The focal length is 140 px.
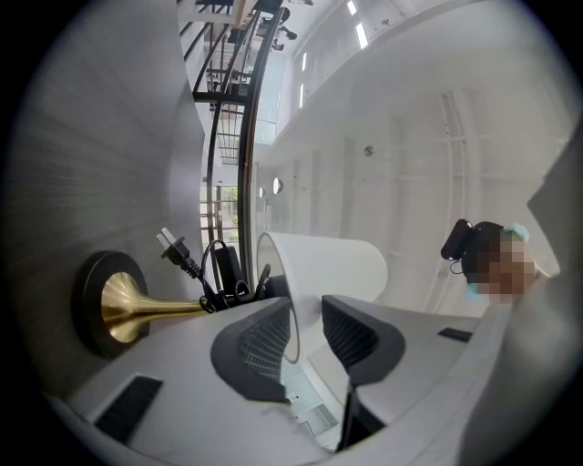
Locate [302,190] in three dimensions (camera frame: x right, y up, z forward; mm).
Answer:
(241, 1626, 5367)

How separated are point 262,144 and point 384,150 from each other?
4.733 metres

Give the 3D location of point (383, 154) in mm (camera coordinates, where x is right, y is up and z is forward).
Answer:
(1849, 1639, 2411)

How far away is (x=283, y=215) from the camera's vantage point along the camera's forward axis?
6.730m

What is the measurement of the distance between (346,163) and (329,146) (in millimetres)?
1017

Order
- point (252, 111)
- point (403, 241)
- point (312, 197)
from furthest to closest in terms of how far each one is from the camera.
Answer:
point (312, 197) > point (403, 241) > point (252, 111)

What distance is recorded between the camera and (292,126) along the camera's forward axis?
129.90 inches

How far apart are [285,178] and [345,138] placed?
3.240 metres

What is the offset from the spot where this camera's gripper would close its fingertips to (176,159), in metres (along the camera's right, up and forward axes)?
(-0.393, 0.282, 0.215)

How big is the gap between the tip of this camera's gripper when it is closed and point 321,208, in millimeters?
4653

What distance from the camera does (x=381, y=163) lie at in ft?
8.264

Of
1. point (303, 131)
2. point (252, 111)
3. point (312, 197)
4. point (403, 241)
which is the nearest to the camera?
point (252, 111)

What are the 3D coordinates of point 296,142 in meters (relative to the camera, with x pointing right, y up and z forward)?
(-0.013, 2.938, 4.077)

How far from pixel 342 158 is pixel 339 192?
0.967 m

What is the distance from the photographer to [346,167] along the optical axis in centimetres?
343.0

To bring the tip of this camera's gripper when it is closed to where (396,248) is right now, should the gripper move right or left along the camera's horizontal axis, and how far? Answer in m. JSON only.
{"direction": "right", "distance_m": 1.994}

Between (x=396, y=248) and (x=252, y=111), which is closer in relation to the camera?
(x=252, y=111)

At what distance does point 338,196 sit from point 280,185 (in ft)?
5.868

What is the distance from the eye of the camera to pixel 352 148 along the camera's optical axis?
10.245 feet

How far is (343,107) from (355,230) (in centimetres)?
296.7

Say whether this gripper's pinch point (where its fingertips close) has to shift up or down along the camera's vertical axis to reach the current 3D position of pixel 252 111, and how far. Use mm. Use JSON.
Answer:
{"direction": "up", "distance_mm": 834}

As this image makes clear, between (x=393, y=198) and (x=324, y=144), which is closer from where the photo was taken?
(x=393, y=198)

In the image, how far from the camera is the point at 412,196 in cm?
205.0

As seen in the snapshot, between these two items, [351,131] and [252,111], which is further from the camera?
[351,131]

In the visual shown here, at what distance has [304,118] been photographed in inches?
116.59

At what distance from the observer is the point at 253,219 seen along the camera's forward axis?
6.981 meters

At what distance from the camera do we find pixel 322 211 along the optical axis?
4.551 meters
